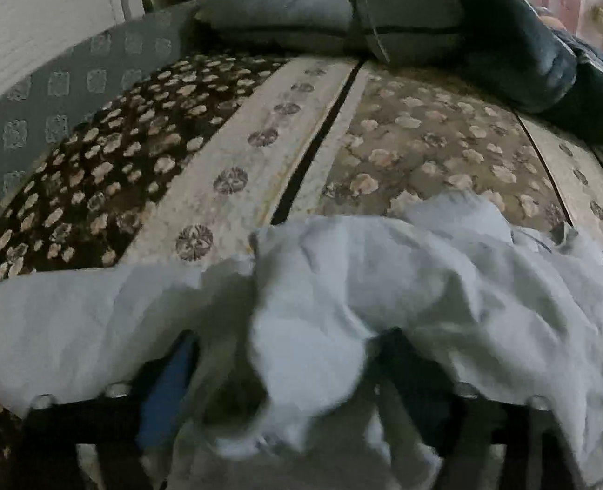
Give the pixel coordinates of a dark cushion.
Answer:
(518, 46)

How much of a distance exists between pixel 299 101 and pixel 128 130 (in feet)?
1.172

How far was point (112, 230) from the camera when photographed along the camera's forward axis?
1.060ft

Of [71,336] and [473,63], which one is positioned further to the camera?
[473,63]

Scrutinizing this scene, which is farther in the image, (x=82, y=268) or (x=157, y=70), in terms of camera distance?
(x=157, y=70)

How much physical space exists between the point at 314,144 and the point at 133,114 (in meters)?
0.454

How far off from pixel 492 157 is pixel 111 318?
1.862 feet

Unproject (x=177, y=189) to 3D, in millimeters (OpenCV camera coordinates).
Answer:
(-167, -78, 361)

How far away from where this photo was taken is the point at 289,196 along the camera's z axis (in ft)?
1.109

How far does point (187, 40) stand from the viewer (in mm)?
783

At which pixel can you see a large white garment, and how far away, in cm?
(383, 279), 10.8 cm

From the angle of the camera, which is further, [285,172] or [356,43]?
[356,43]

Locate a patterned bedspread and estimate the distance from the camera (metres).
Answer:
(243, 158), 0.390 metres

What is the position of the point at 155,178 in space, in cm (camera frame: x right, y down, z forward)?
(-21.6, -10.1, 38.0)

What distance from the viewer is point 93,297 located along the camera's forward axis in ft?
0.779

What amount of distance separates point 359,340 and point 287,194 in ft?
0.847

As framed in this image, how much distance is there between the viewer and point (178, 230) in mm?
316

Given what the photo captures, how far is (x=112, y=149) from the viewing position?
447 mm

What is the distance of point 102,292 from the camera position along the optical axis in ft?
0.791

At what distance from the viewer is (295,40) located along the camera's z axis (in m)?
0.685
